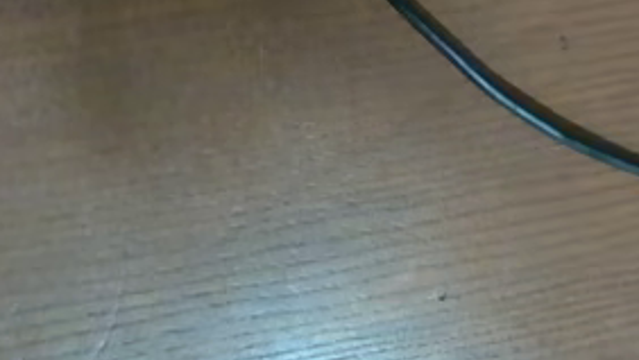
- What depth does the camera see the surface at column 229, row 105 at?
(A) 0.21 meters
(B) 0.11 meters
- (A) 0.21 meters
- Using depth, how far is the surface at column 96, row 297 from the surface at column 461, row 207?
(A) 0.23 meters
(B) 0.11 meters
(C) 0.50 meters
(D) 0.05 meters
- (B) 0.11 meters
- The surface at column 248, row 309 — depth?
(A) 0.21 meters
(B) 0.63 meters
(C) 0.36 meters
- (A) 0.21 meters
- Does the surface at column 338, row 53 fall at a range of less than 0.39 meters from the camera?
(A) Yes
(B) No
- (A) Yes
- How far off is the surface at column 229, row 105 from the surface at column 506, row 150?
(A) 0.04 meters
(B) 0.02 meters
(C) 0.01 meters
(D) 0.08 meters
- (D) 0.08 meters
